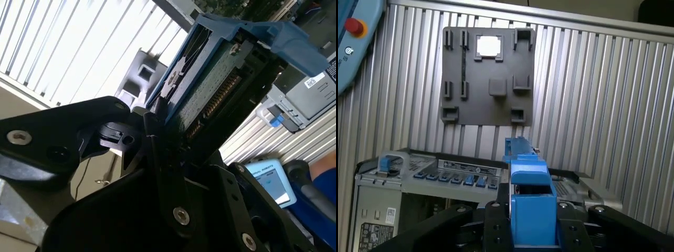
Q: Camera-to-spot at pixel (602, 179) range? Answer in a sentence.
A: It's about 487 mm away.
Q: Tell me if the flat grey plastic fixture plate near (480, 107) is beyond 800 mm from the camera. Answer yes or no.
A: no
Q: Estimate the distance from the camera to the disk near (532, 210). Tell me briefly.
A: Approximately 103 mm.
Q: What is the depth value of the spot at pixel (492, 231)? Answer in a sentence.
A: It's roughly 90 mm from the lens.
Q: How far does the camera sit from the spot at pixel (490, 218)? Tell me briefly.
A: Depth: 101 mm.
Q: Distance of the spot at pixel (655, 108) from the lens? Tell me briefly.
A: Maybe 486 mm.
